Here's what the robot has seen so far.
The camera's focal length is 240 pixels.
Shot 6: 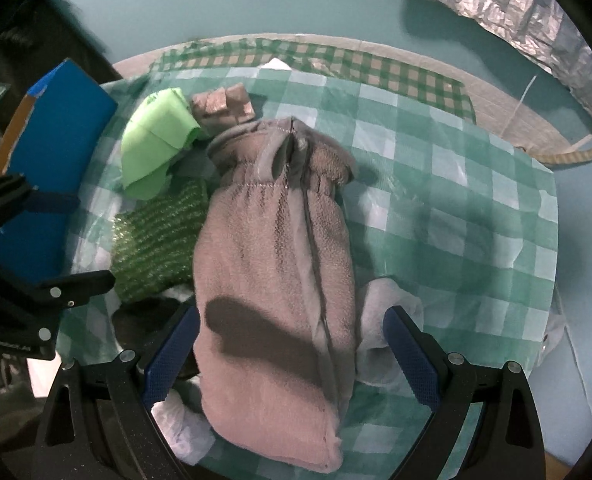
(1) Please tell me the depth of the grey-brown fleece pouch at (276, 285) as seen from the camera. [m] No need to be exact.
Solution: 0.11
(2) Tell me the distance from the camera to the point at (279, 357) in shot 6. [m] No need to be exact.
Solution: 0.11
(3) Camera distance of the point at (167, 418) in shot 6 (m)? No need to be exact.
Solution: 0.11
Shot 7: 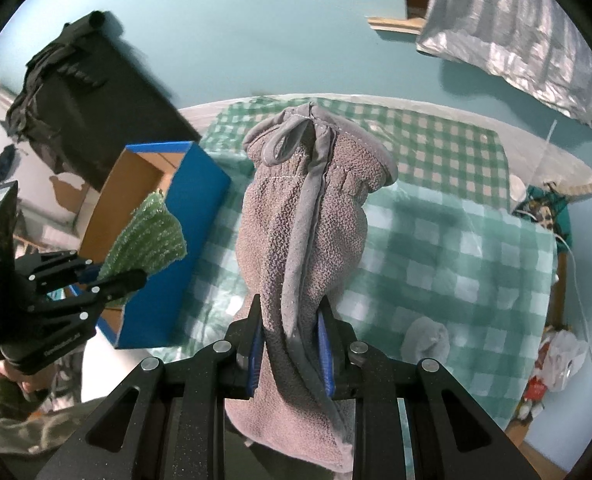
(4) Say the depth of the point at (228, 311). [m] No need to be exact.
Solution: 0.32
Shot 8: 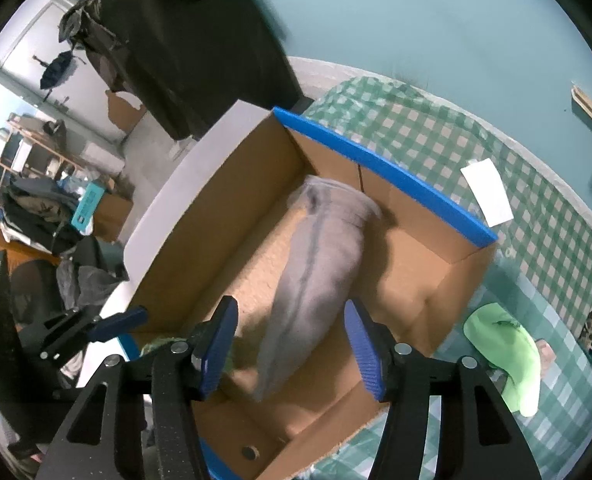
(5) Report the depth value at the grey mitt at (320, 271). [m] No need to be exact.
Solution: 0.18
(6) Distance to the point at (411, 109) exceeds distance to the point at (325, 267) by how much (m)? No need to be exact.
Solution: 0.44
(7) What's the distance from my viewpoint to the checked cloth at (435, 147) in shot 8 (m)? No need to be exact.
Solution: 0.59
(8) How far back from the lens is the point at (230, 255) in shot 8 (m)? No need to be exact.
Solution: 0.30
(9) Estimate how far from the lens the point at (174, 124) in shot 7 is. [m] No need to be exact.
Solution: 1.05
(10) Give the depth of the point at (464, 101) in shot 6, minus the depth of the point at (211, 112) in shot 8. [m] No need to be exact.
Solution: -0.25
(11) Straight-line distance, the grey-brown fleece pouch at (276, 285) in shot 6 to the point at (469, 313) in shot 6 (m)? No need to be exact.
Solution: 0.15
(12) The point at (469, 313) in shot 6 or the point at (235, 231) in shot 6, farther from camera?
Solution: point at (469, 313) in shot 6
